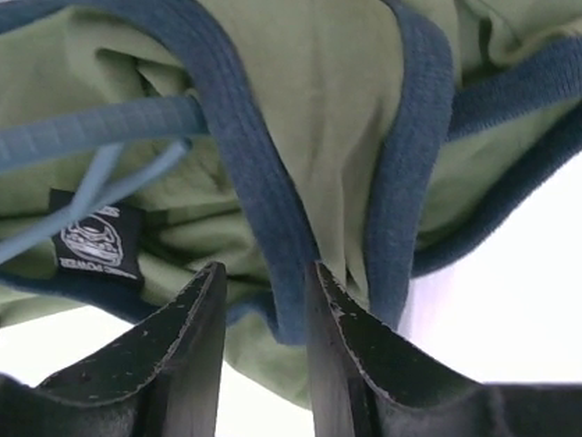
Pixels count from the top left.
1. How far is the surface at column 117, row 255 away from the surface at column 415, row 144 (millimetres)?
127 millimetres
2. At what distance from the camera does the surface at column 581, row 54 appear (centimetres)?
15.0 centimetres
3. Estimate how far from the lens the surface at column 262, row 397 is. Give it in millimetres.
246 millimetres
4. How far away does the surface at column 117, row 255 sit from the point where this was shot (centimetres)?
21.6 centimetres
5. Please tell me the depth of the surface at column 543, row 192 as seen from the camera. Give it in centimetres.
19.4 centimetres
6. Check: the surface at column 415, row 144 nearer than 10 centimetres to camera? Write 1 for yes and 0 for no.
0
